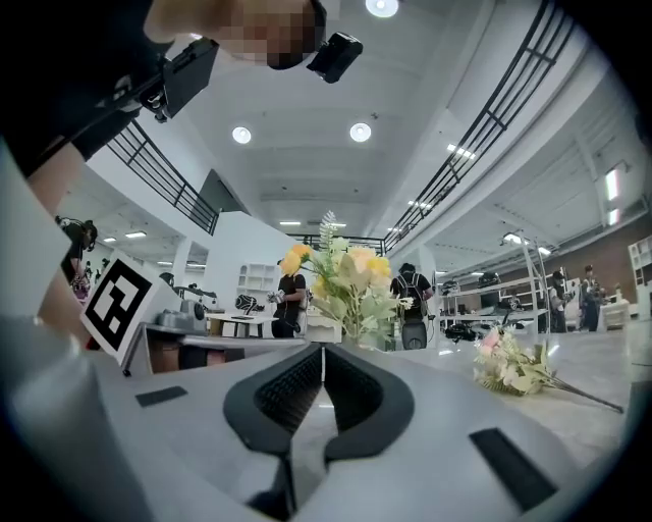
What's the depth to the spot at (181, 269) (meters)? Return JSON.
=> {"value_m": 2.63}
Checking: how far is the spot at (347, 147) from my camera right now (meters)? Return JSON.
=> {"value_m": 3.83}
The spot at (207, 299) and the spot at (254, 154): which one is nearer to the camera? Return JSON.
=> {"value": "spot at (207, 299)"}
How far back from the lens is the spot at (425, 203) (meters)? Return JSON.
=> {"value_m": 3.23}
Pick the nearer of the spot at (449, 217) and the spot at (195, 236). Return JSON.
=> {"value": "spot at (449, 217)"}
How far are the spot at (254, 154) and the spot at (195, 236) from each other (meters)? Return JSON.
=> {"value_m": 3.07}
